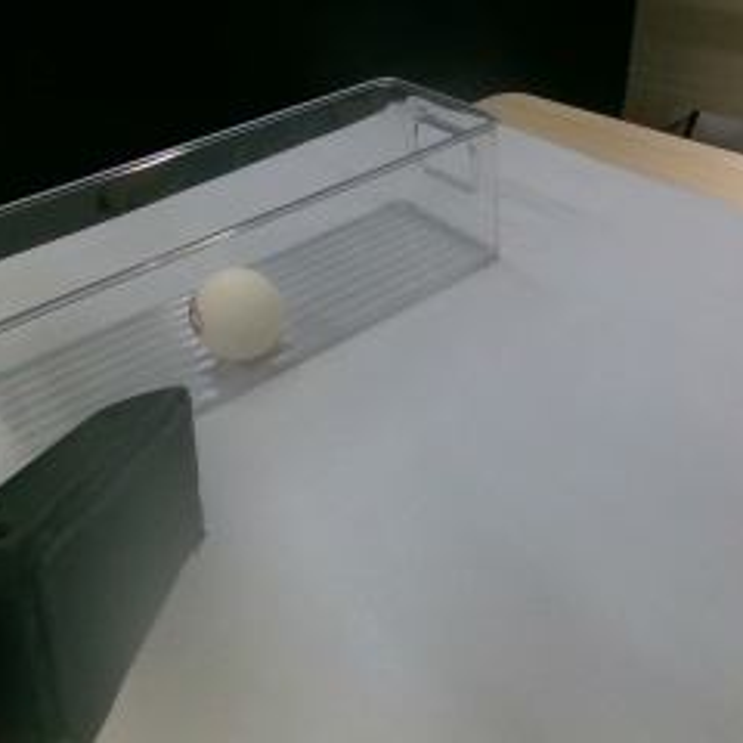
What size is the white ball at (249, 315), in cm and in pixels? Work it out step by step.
True span ≈ 3.6 cm
Endpoints: (193, 315), (283, 315)
Span in pixels = 283 - 193 = 90 px
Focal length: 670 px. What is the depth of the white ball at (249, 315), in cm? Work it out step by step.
Depth = focal length · true span / span in pixels = 670 · 3.6 / 90 = 26.8 cm
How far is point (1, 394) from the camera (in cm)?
23.0
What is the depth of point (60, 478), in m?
0.068
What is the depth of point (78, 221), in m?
0.304
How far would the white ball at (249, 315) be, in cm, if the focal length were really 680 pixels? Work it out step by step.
Depth = focal length · true span / span in pixels = 680 · 3.6 / 90 = 27.2 cm
